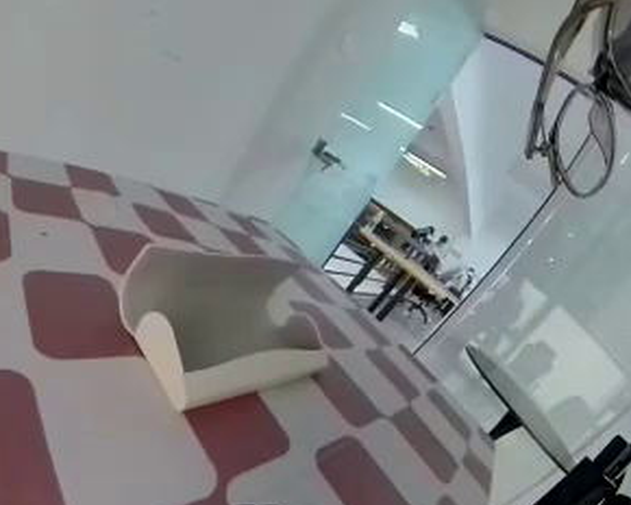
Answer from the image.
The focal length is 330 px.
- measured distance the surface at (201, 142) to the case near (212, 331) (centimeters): 110
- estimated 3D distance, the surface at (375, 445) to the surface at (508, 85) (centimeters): 306
